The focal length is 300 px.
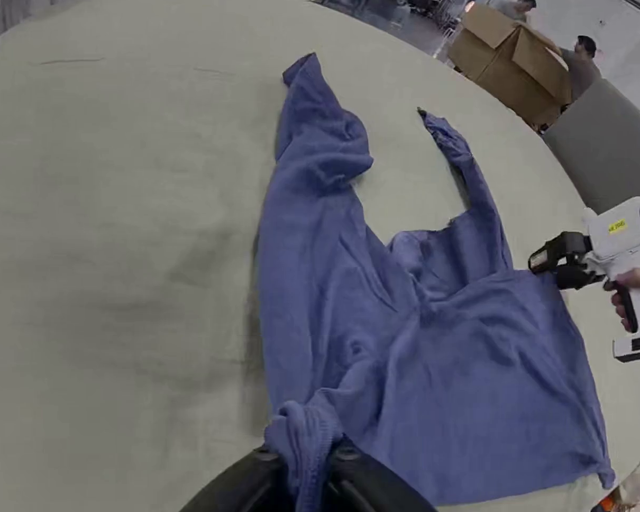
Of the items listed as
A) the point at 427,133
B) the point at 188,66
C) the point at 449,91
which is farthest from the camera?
the point at 449,91

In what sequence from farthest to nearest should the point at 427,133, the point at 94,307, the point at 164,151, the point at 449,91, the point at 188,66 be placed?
1. the point at 449,91
2. the point at 427,133
3. the point at 188,66
4. the point at 164,151
5. the point at 94,307

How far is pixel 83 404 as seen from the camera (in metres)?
0.14

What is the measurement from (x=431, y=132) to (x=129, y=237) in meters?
0.51

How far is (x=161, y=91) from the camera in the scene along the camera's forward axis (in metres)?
0.30

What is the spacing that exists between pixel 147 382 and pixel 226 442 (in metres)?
0.07

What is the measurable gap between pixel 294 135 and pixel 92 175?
21.7 cm

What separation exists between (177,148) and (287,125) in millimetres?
132

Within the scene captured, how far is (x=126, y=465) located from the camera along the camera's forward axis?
0.13 metres

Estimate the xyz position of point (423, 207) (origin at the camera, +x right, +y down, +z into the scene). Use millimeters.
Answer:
(129, -63, 364)

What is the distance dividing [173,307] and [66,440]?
12.4cm

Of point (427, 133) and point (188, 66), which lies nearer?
point (188, 66)

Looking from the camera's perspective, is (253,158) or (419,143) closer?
(253,158)

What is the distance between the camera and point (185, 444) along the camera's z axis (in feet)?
0.51

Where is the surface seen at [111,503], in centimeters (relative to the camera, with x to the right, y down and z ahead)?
(-13.3, 15.2, 11.3)

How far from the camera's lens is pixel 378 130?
1.385 feet

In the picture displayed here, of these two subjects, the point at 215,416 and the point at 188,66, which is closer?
the point at 215,416

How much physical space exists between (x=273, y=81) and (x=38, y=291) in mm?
393

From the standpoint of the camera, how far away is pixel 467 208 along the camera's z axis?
0.41 meters

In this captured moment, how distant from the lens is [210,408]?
0.17m

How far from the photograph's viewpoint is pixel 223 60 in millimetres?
395

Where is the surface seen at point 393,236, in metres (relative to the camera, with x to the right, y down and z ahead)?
(0.078, -0.022, 0.317)

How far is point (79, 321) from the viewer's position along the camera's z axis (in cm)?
16.2
